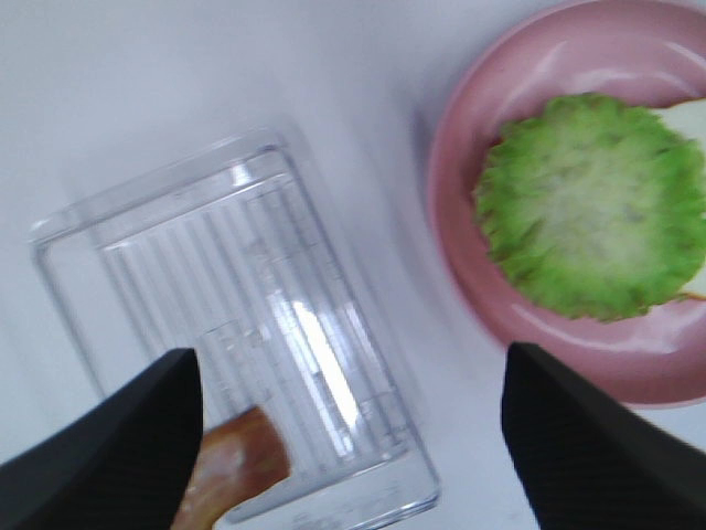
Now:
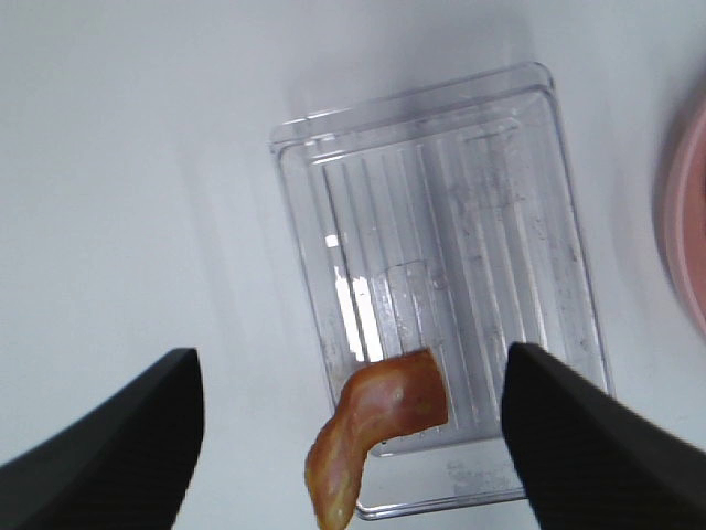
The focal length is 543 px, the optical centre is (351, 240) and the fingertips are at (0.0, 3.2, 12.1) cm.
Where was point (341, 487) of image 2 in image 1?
out of view
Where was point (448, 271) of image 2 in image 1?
[261, 326]
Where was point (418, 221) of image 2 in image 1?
[221, 284]
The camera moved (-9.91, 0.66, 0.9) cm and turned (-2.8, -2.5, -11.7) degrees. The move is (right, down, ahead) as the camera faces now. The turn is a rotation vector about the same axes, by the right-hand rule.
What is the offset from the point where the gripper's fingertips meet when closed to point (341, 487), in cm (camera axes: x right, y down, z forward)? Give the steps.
Match in image 1: out of view, so can't triangulate
Depth ≈ 24.5 cm
Right of the camera ≈ -0.4 cm
Down from the camera ≈ 11.0 cm
From the fingertips = (right, down, depth) - fingertips = (-0.4, 11.0, 24.5) - (0.0, 3.2, 12.1) = (-0.4, 7.8, 12.4) cm
Between the fingers? no
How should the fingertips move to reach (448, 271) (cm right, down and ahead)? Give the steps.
Match in image 1: (261, 326)
Lens distortion: small
With the camera's turn undone = (261, 326) rotated by (2.8, 2.5, 11.7) degrees = (273, 281)
Shift in x = 273 - 448 = -175 px
Pixels from centre = 273 - 351 = -78 px
Depth = (focal length * move right - pixels from centre * move ahead) / shift = (543 * (-9.91) - (-78) * 0.9) / (-175) = (-5381.13 - (-70.2)) / (-175) = -5310.93 / (-175) = 30.3 cm
Right of the camera = (x - centre x) * depth / focal length = (448 - 351) * 30.3 / 543 = 5.4 cm
Down from the camera = (y - centre y) * depth / focal length = (271 - 240) * 30.3 / 543 = 1.7 cm
From the fingertips = (right, down, depth) - fingertips = (5.4, 1.7, 30.3) - (0.0, 3.2, 12.1) = (5.4, -1.5, 18.2) cm
Between the fingers? no
